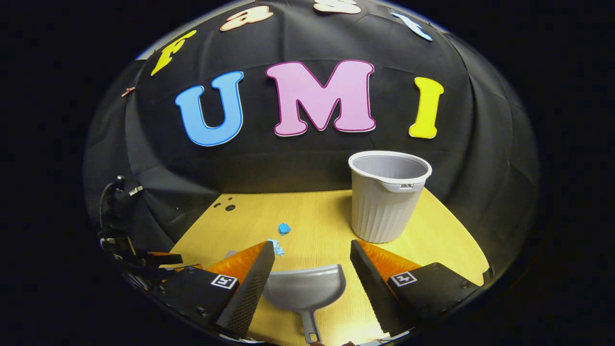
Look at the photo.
Of the surface at (347, 65) and the surface at (227, 234), the camera is farther from the surface at (227, 234).
The surface at (300, 262) appears at a camera distance of 34.4 centimetres.
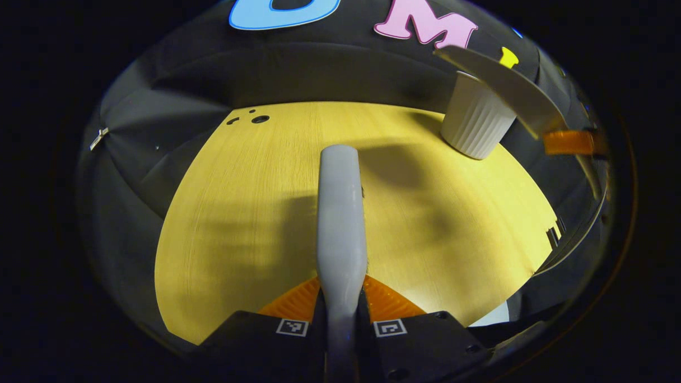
Of the surface at (346, 235) and the surface at (309, 269), the camera is farther from the surface at (309, 269).
The surface at (376, 269) appears at a camera distance of 21.3 centimetres.
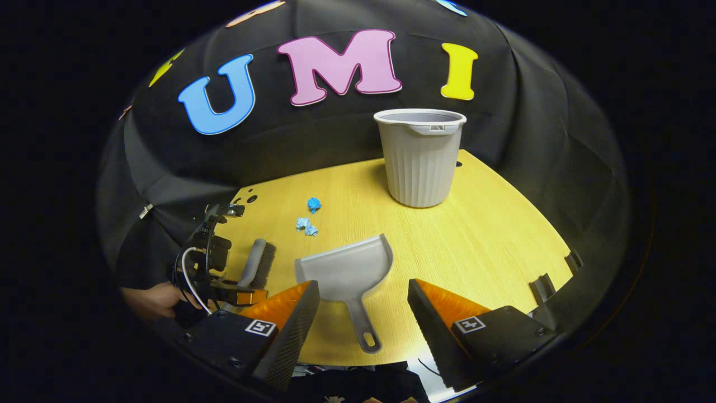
Of the surface at (231, 169) and the surface at (404, 223), the camera is farther from the surface at (231, 169).
The surface at (335, 88) appears at a camera distance of 42.2 centimetres.
